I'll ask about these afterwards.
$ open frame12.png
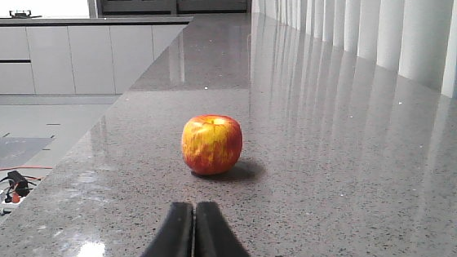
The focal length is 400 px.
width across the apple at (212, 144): 3 inches
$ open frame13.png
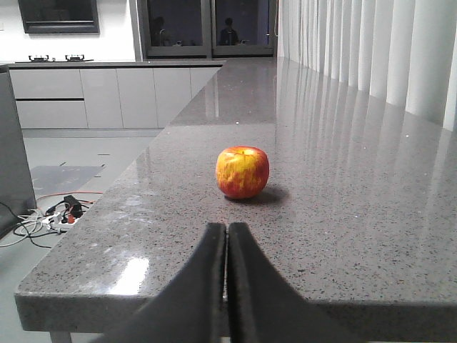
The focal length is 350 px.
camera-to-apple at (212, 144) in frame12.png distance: 17 inches
